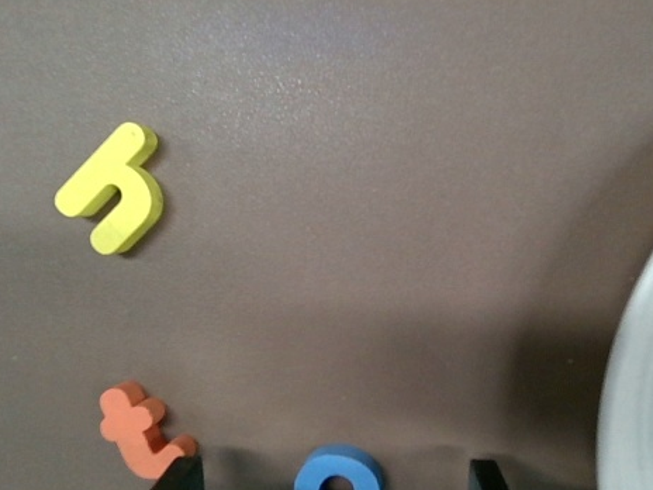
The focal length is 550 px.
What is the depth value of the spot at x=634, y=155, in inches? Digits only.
5.5
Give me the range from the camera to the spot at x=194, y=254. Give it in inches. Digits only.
6.4
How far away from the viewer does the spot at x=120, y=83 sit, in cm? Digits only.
16.5
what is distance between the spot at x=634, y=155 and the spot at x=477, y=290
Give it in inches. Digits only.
2.2
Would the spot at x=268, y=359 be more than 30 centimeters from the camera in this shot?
No.
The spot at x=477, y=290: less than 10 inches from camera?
Yes.
